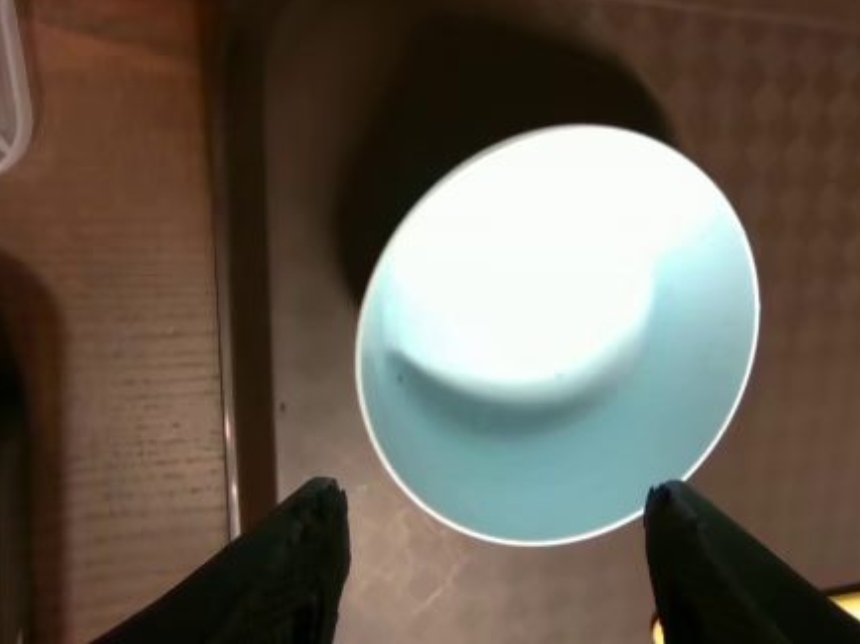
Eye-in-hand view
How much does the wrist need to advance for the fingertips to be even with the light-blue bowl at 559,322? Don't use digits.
one hundred twenty-six millimetres
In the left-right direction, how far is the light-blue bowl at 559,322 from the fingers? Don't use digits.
right by twenty-three millimetres
